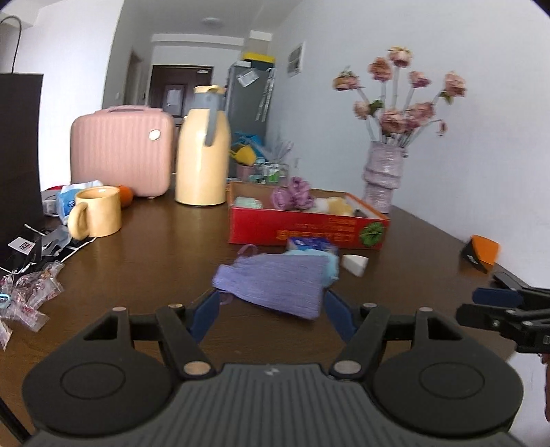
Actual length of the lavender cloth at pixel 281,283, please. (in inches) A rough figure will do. The real-world length of the lavender cloth at pixel 281,283 comes to approximately 5 inches.
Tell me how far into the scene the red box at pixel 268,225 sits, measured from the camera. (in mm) The depth of the red box at pixel 268,225 is 458 millimetres.
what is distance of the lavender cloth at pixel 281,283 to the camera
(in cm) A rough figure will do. In this image, the depth of the lavender cloth at pixel 281,283 is roughly 31 centimetres.
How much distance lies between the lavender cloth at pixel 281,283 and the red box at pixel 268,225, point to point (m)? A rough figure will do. The distance from the lavender cloth at pixel 281,283 to the red box at pixel 268,225 is 0.17 metres.
